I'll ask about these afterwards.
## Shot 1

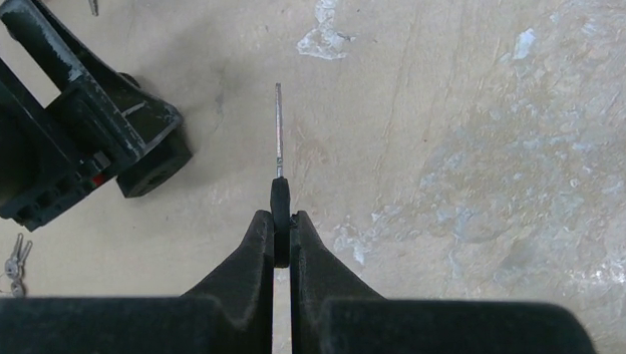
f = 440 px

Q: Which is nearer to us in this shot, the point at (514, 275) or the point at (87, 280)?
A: The nearer one is the point at (514, 275).
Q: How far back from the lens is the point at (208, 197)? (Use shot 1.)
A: 30.8 centimetres, roughly.
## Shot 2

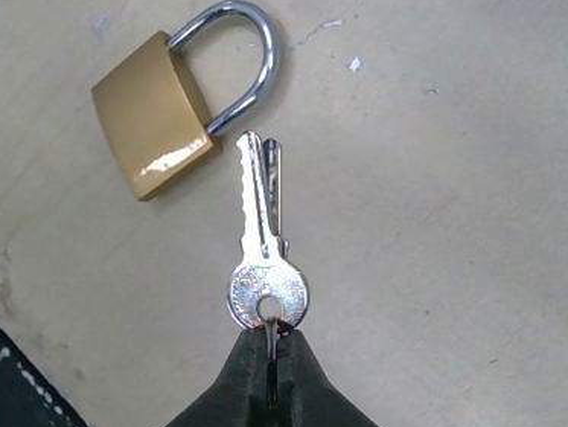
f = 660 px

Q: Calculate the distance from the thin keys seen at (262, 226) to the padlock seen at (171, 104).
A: About 18.4 centimetres.
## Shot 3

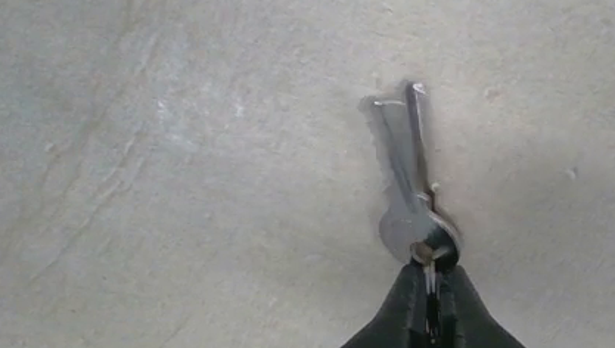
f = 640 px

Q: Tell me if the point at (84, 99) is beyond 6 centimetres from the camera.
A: yes
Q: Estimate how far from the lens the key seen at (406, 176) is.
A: About 14.3 centimetres from the camera.
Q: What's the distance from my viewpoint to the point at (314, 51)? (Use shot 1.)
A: Roughly 27.3 centimetres from the viewpoint.
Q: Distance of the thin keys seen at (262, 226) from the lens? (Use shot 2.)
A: Around 14.5 centimetres.
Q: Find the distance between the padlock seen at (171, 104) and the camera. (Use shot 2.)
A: Estimated at 31.5 centimetres.
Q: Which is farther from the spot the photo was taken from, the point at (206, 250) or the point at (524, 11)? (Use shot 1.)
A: The farther one is the point at (206, 250).
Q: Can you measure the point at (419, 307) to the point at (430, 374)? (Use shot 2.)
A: Estimated: 2.8 centimetres.
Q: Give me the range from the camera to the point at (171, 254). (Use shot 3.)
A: It's roughly 16.0 centimetres from the lens.
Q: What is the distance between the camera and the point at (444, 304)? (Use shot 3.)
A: Maybe 11.2 centimetres.
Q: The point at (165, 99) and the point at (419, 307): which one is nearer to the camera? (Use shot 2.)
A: That would be the point at (419, 307).
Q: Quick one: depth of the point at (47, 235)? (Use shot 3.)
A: I'd say 16.4 centimetres.
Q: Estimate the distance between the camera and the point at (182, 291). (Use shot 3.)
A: It's about 16.4 centimetres away.
